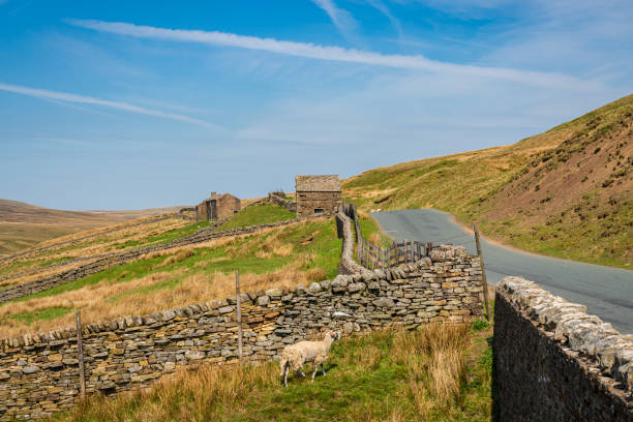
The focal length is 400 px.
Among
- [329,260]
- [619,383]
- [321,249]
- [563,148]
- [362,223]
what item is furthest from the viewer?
[563,148]

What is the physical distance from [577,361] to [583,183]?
31.0m

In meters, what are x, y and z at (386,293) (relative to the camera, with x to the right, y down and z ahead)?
(2.12, 2.50, 12.30)

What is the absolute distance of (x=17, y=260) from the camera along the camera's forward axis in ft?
205

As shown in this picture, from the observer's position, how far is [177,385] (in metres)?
10.4

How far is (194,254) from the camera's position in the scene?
3409 cm

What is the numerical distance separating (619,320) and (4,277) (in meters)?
48.3

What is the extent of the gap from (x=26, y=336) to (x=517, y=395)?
44.0 ft

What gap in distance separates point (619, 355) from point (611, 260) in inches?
727

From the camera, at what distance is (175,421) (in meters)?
8.60

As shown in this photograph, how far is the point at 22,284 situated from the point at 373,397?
3429 cm

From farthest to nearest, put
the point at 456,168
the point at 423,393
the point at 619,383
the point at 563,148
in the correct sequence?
the point at 456,168 > the point at 563,148 > the point at 423,393 > the point at 619,383

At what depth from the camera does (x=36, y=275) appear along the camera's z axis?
3781cm

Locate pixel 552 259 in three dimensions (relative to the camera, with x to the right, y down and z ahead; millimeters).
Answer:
(11581, 2357, 19797)

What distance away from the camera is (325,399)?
8.60 meters

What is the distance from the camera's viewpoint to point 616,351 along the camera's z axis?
10.5 feet

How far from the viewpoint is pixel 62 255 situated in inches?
2158

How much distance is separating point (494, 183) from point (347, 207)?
23644mm

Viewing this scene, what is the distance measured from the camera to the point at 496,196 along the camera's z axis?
40.7 metres

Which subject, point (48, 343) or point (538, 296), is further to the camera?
point (48, 343)

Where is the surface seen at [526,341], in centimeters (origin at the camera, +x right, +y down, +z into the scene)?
(292, 181, 560)

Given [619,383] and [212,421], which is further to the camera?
[212,421]

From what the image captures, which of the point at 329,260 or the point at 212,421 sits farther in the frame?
the point at 329,260
